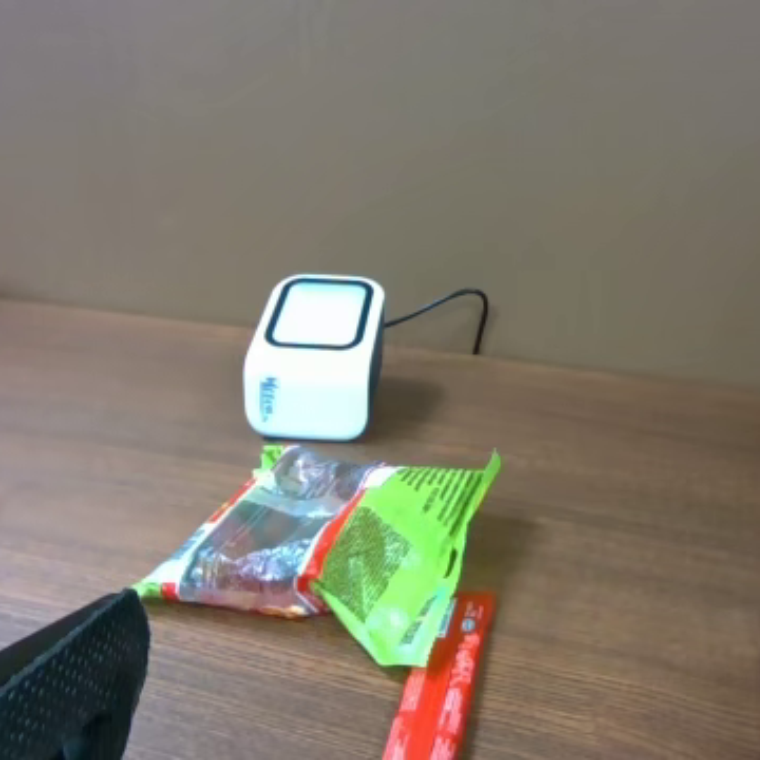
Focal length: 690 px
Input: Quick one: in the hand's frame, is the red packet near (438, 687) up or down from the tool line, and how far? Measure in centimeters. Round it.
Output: For the arm to point straight at the red packet near (438, 687), its up/down shift in the gripper's frame is 18 cm down.
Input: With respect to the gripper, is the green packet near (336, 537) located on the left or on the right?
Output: Left, no doubt.
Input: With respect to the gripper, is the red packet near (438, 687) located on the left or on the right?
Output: Left, no doubt.
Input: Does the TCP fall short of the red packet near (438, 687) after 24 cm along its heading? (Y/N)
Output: N.
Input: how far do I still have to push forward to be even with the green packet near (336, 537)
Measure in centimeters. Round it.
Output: Approx. 20 cm.
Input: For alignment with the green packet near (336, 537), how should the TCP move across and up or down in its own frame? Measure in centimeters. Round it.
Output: Go 7 cm to the left and 14 cm down.
